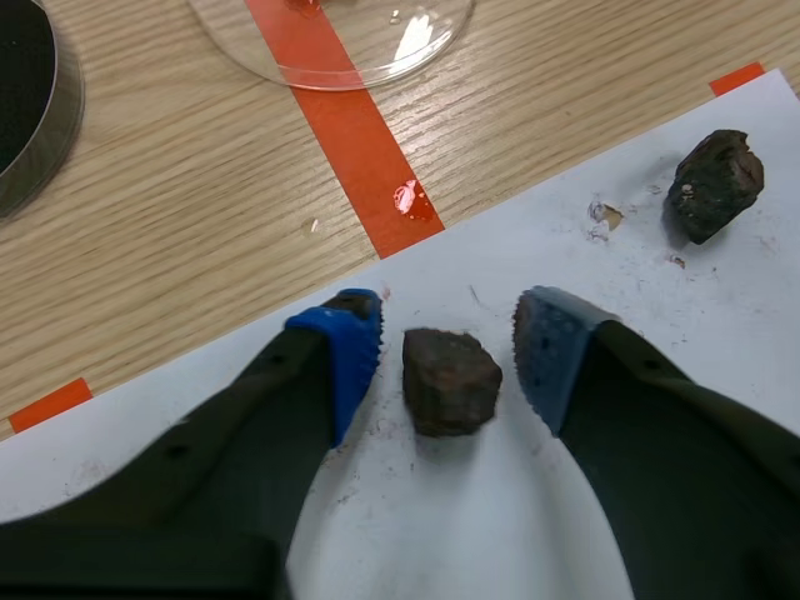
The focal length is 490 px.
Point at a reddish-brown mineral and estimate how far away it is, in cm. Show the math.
Location: (450, 380)
Endpoints: (452, 331), (452, 435)
Apparent span = 435 - 331 = 104 px
Actual span: about 2.7 cm
Distance from the camera = focal length * actual span / apparent span = 490 * 2.7 / 104 = 12.7 cm
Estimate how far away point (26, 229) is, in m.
0.13
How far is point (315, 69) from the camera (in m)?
0.14
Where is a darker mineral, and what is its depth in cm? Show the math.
Location: (713, 185)
Endpoints: (688, 155), (735, 215)
Apparent span = sqrt((735 - 688)^2 + (215 - 155)^2) = 76 px
Actual span: about 2.1 cm
Distance from the camera = focal length * actual span / apparent span = 490 * 2.1 / 76 = 13.5 cm
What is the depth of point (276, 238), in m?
0.13
